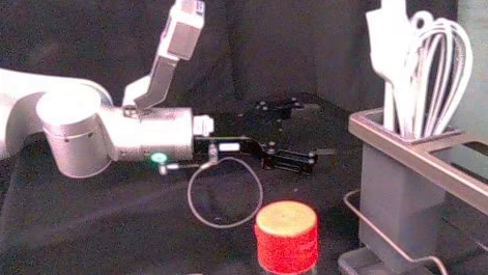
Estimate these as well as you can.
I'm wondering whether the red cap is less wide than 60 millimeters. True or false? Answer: true
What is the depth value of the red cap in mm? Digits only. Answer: 186
